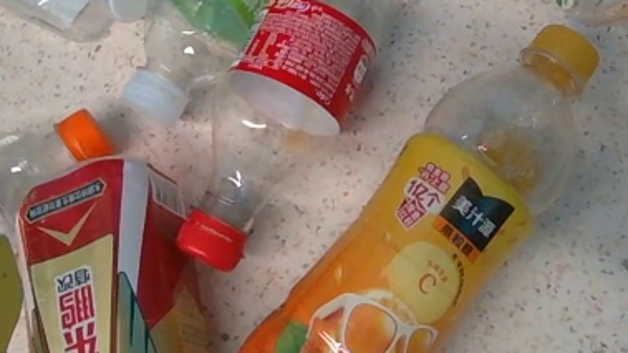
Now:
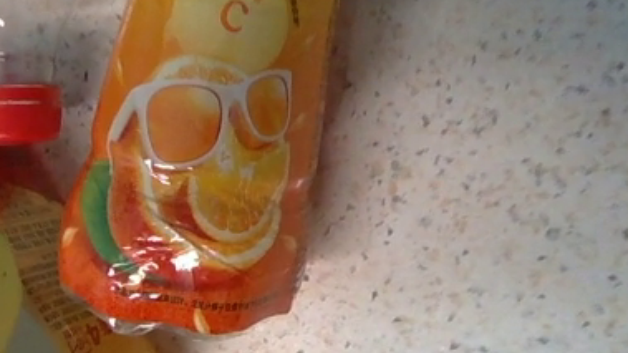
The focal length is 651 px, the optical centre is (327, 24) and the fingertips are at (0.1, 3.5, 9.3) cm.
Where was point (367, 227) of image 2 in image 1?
out of view
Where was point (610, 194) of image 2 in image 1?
out of view
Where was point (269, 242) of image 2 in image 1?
out of view
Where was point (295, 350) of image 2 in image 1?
out of view
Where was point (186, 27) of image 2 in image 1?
[397, 275]
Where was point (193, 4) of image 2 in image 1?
[407, 263]
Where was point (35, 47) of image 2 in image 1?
[243, 201]
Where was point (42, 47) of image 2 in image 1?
[245, 202]
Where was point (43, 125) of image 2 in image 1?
[228, 259]
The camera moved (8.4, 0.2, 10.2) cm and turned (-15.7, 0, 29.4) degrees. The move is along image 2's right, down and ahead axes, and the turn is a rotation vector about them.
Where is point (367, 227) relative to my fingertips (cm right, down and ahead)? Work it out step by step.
In image 1: out of view, so can't triangulate
Depth ≈ 19.0 cm
Right of the camera = (x − centre x) × depth / focal length = (367 − 327) × 19.0 / 651 = 1.2 cm
Down from the camera = (y − centre y) × depth / focal length = (227 − 24) × 19.0 / 651 = 5.9 cm
Offset = (right, down, depth) − fingertips = (1.2, 5.9, 19.0) − (0.1, 3.5, 9.3) = (1.1, 2.4, 9.7) cm
Is that point where the fingertips would close? no
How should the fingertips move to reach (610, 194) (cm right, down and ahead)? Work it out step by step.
In image 1: out of view, so can't triangulate
Depth ≈ 16.5 cm
Right of the camera = (x − centre x) × depth / focal length = (610 − 327) × 16.5 / 651 = 7.2 cm
Down from the camera = (y − centre y) × depth / focal length = (194 − 24) × 16.5 / 651 = 4.3 cm
Offset = (right, down, depth) − fingertips = (7.2, 4.3, 16.5) − (0.1, 3.5, 9.3) = (7.1, 0.8, 7.2) cm
Is that point where the fingertips would close? no
